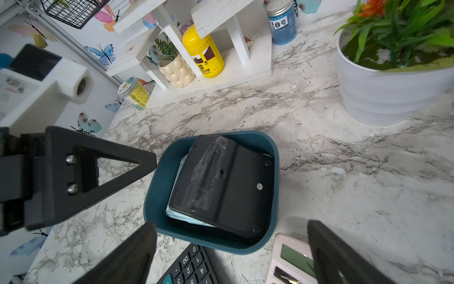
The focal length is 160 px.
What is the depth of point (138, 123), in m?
0.586
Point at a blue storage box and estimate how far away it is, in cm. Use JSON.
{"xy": [210, 238], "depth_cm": 23.9}
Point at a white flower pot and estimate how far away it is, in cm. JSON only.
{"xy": [177, 71], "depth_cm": 48.4}
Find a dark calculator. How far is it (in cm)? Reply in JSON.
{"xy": [191, 269], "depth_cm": 25.4}
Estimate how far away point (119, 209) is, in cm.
41.9
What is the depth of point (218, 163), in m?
0.222
